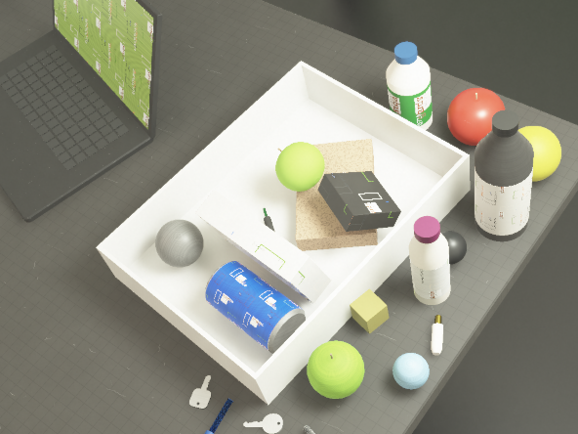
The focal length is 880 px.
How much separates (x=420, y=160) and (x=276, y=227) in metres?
0.220

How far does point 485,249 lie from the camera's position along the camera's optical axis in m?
1.140

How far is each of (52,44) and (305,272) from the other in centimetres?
69.8

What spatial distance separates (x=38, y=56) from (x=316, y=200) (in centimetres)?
59.8

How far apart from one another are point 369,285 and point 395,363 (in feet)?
0.387

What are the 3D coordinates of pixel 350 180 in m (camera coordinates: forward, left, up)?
(1.142, -0.079, 0.047)

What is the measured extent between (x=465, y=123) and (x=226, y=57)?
43.4cm

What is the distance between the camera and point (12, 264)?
49.78 inches

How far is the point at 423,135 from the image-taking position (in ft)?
3.853

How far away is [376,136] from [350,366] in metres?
0.386

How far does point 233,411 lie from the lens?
1.073 metres

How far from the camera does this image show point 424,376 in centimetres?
102.3

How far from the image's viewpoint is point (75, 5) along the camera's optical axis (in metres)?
1.417

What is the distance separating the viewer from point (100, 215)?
4.223 ft

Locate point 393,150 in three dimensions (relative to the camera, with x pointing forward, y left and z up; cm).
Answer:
(125.6, -14.9, 9.5)

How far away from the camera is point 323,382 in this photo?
1.018 meters

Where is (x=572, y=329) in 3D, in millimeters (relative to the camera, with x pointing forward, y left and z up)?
(1829, -590, -235)

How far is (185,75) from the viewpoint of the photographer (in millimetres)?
1420
